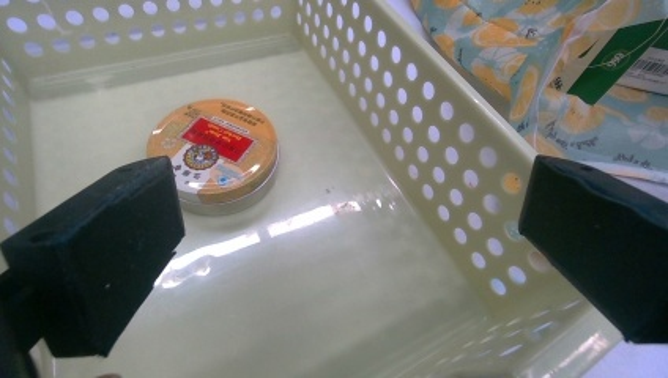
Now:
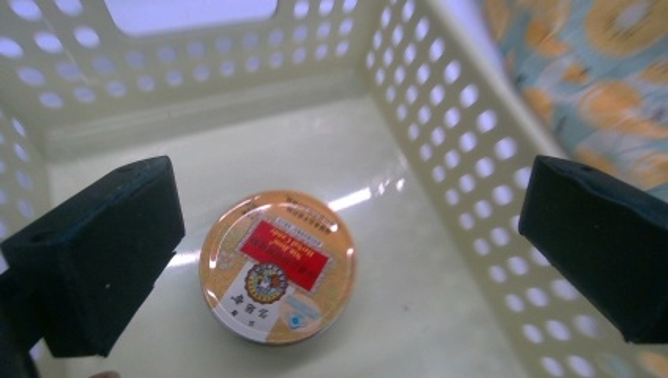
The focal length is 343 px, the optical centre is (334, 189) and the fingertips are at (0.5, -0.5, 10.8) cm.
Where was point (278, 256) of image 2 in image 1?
[212, 140]
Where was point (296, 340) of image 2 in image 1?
[224, 194]
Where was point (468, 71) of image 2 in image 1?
out of view
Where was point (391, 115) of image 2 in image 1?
[323, 64]
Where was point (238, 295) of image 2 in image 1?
[177, 164]
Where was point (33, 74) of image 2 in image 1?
[19, 23]
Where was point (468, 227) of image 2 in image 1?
[376, 124]
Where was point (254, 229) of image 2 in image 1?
[193, 124]
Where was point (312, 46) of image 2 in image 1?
[249, 9]
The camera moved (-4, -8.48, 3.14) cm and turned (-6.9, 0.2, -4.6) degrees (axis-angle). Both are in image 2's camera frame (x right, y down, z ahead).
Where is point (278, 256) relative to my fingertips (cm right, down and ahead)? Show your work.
Match in image 1: (212, 140)
Lens distortion: small
Corrected for the turn = (212, 140) rotated by (6.9, -0.2, 4.6) degrees = (213, 87)
Parallax in y = 87 - 256 = -169 px
Pixels from centre = 87 - 189 = -102 px
Depth = (focal length × move down - pixels from centre × move ahead) / parallax = (343 × (-8.48) - (-102) × 3.14) / (-169) = (-2908.64 - (-320.28)) / (-169) = -2588.36 / (-169) = 15.3 cm
Right of the camera = (x - centre x) × depth / focal length = (278 - 334) × 15.3 / 343 = -2.5 cm
Down from the camera = (y - centre y) × depth / focal length = (256 - 189) × 15.3 / 343 = 3.0 cm
Offset = (right, down, depth) - fingertips = (-2.5, 3.0, 15.3) - (0.5, -0.5, 10.8) = (-3.0, 3.5, 4.5) cm
Between the fingers? no
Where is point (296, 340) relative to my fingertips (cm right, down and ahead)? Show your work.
Match in image 1: (224, 194)
Lens distortion: small
Corrected for the turn = (224, 194) rotated by (6.9, -0.2, 4.6) degrees = (224, 144)
Parallax in y = 144 - 340 = -196 px
Pixels from centre = 144 - 189 = -45 px
Depth = (focal length × move down - pixels from centre × move ahead) / parallax = (343 × (-8.48) - (-45) × 3.14) / (-196) = (-2908.64 - (-141.3)) / (-196) = -2767.34 / (-196) = 14.1 cm
Right of the camera = (x - centre x) × depth / focal length = (296 - 334) × 14.1 / 343 = -1.6 cm
Down from the camera = (y - centre y) × depth / focal length = (340 - 189) × 14.1 / 343 = 6.2 cm
Offset = (right, down, depth) - fingertips = (-1.6, 6.2, 14.1) - (0.5, -0.5, 10.8) = (-2.1, 6.7, 3.3) cm
Between the fingers? no
